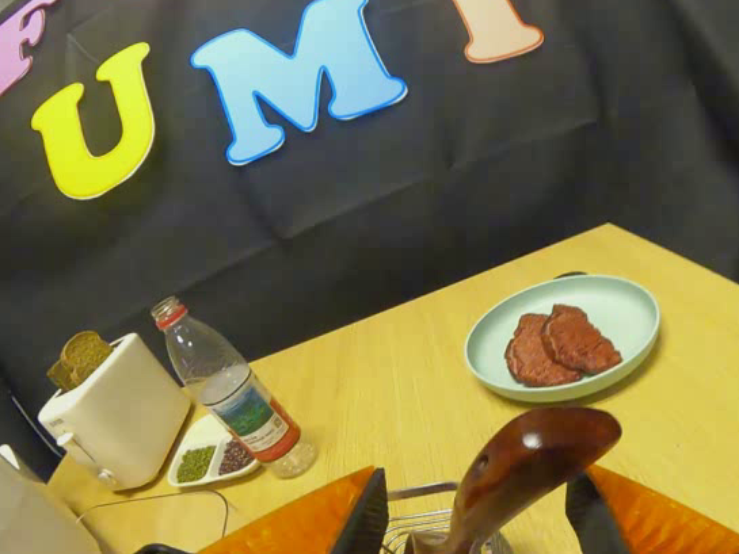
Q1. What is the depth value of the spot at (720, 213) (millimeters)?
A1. 578 mm

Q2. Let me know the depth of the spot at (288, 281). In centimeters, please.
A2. 75.8 cm

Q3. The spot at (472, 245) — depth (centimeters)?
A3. 72.2 cm

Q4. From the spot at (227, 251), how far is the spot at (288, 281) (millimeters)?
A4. 128 mm

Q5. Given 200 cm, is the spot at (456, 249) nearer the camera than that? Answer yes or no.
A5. Yes

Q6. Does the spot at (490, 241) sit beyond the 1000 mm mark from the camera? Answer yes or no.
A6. No

